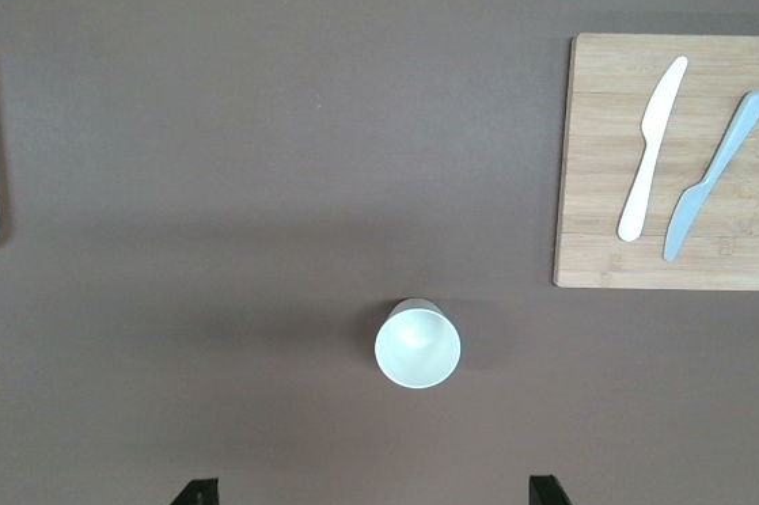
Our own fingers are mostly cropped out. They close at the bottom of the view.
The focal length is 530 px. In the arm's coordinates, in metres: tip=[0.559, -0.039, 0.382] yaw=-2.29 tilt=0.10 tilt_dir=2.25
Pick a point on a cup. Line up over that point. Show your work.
Cup: pixel (416, 340)
Where the gripper would land: (401, 270)
Error right in the picture ≈ 0.015 m
Error up in the picture ≈ -0.072 m
Picture right, in the arm's axes = (cos(yaw), sin(yaw)) = (cos(-2.29), sin(-2.29)) = (-0.659, -0.752)
Picture up, in the arm's axes = (-sin(yaw), cos(yaw)) = (0.752, -0.659)
Move = error right · picture right + error up · picture up = 0.015 · (-0.659, -0.752) + (-0.072) · (0.752, -0.659) = (-0.064, 0.036) m
New position = tip + move = (0.559, -0.039) + (-0.064, 0.036) = (0.495, -0.003) m
Distance to move = √((-0.064)² + 0.036²) = 0.073 m
Lined up to begin with (within 0.02 m)? 0.073 ≥ 0.02, so no
